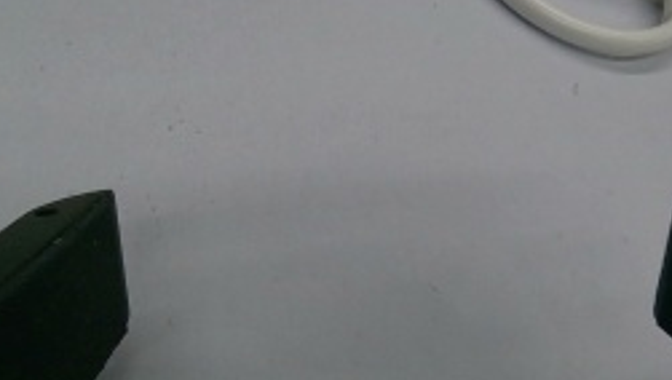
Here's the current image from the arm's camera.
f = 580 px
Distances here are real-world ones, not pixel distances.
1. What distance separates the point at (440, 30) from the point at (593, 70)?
About 4.7 centimeters apart.
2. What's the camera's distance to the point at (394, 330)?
Roughly 11.4 centimeters from the viewpoint.
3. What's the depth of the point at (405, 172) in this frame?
Approximately 13.5 centimeters.
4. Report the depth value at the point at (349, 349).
11.0 centimeters.
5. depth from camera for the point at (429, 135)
The camera is 14.3 centimeters from the point at (429, 135).
